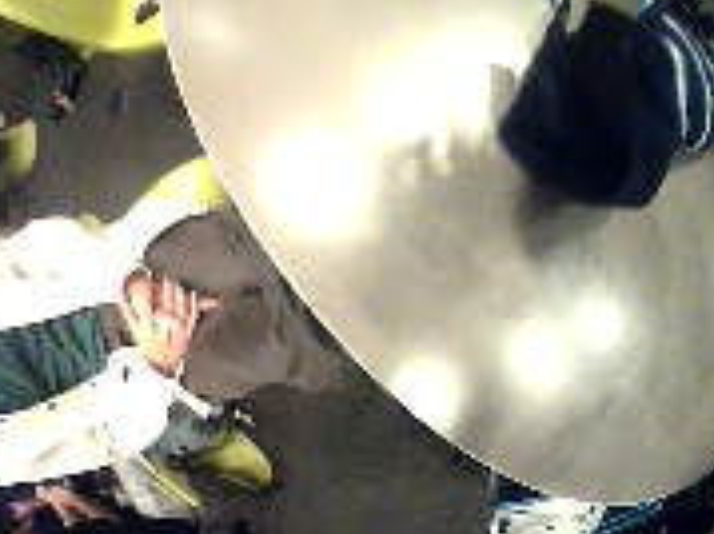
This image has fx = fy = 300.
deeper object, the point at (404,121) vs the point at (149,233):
point at (149,233)
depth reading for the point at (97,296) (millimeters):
381
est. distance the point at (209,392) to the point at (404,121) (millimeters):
468
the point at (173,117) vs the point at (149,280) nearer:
point at (149,280)
